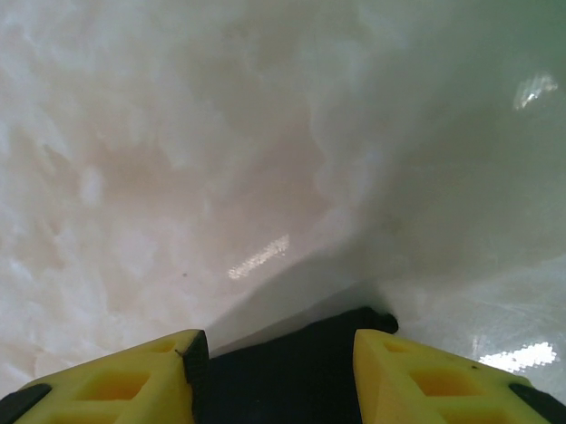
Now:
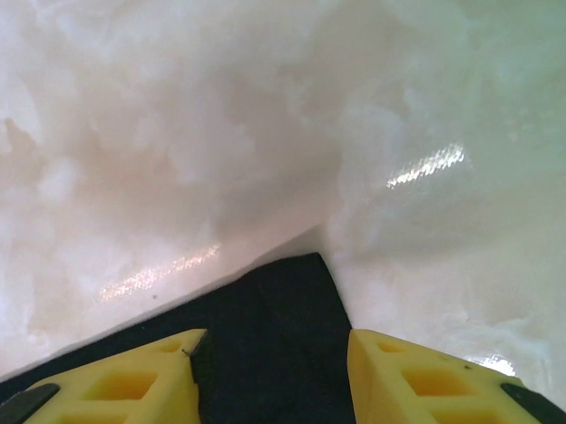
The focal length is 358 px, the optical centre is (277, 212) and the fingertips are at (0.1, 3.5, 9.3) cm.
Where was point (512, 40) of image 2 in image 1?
out of view
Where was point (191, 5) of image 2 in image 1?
[135, 0]
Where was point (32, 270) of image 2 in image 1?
[97, 264]
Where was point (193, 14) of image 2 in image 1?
[139, 8]
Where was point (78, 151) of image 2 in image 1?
[95, 159]
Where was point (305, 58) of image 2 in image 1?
[245, 11]
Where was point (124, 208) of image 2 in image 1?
[141, 201]
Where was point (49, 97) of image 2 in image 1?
[63, 118]
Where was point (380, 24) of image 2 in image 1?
out of view
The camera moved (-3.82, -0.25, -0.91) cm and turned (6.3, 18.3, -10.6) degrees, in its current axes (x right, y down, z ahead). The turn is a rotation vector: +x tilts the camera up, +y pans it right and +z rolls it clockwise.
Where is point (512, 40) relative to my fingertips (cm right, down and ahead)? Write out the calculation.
In image 1: out of view, so can't triangulate
Depth ≈ 9.7 cm
Right of the camera ≈ 6.5 cm
Down from the camera ≈ -4.8 cm
From the fingertips = (right, down, depth) − fingertips = (6.5, -4.8, 9.7) − (0.1, 3.5, 9.3) = (6.4, -8.3, 0.4) cm
If I closed now, would that point be between the fingertips? no
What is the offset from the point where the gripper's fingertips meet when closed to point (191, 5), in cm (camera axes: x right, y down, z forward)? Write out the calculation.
In image 1: (135, 0)
Lens distortion: small
Corrected for the turn = (135, 0) rotated by (-6.3, -18.3, 10.6) degrees = (42, -17)
Parallax in x = 42 − 191 = -149 px
Pixels from centre = 42 − 277 = -235 px
Depth = (focal length × move right − pixels from centre × move ahead) / parallax = (358 × (-3.82) − (-235) × (-0.91)) / (-149) = (-1367.56 − 213.85) / (-149) = -1581.41 / (-149) = 10.6 cm
Right of the camera = (x − centre x) × depth / focal length = (191 − 277) × 10.6 / 358 = -2.5 cm
Down from the camera = (y − centre y) × depth / focal length = (5 − 212) × 10.6 / 358 = -6.1 cm
From the fingertips = (right, down, depth) − fingertips = (-2.5, -6.1, 10.6) − (0.1, 3.5, 9.3) = (-2.6, -9.6, 1.3) cm
If I closed now, would that point be between the fingertips? no
